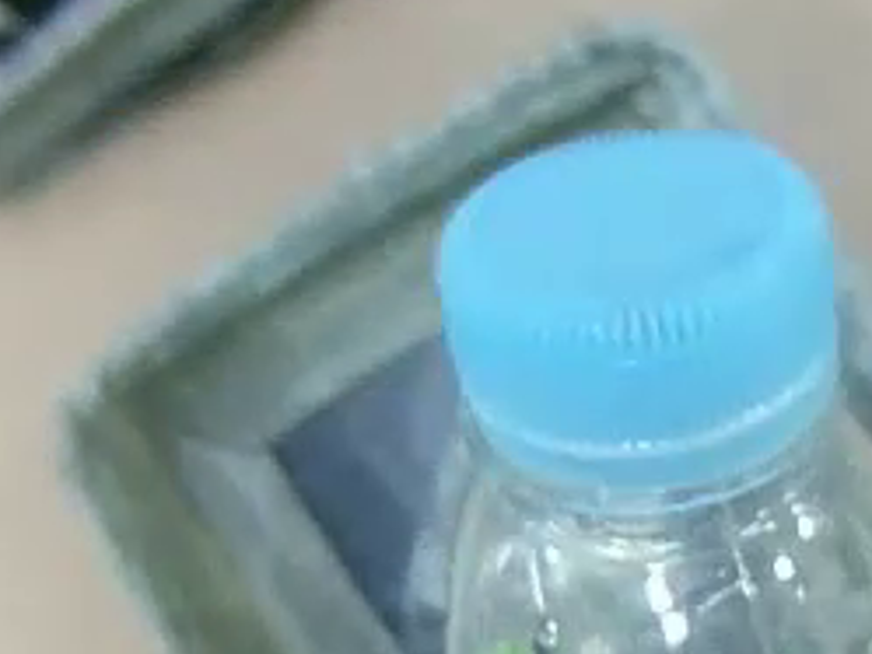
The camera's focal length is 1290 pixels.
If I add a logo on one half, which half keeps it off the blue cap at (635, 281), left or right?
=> Left
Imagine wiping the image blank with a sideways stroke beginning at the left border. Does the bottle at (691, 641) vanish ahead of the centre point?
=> No
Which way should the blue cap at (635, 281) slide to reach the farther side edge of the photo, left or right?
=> Left
